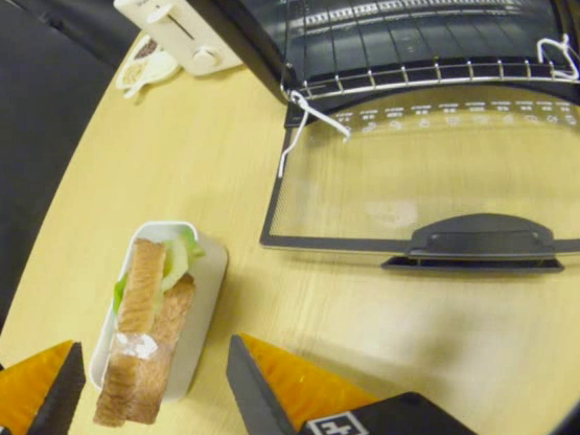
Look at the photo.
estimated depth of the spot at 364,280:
22 cm
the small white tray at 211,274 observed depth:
24 cm
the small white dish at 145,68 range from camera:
45 cm
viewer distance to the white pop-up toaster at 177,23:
29 cm
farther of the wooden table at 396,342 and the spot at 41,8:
the spot at 41,8
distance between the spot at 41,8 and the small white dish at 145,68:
51 cm
